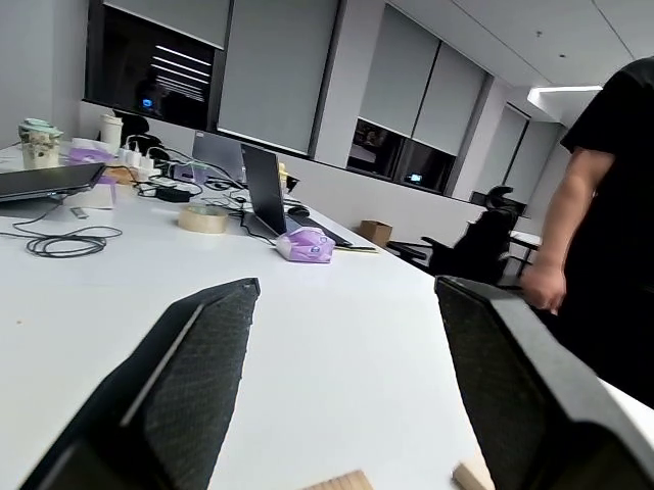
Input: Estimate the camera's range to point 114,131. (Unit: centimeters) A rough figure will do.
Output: Somewhere near 132 cm.
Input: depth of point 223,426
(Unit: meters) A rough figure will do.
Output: Estimated at 0.08 m.
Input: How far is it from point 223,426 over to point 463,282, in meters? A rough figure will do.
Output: Around 0.07 m, point to point.
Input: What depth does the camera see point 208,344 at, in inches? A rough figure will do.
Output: Its depth is about 3 in.
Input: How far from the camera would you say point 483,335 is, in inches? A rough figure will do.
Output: Its depth is about 3 in.
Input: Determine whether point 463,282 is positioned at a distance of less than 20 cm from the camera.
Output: yep
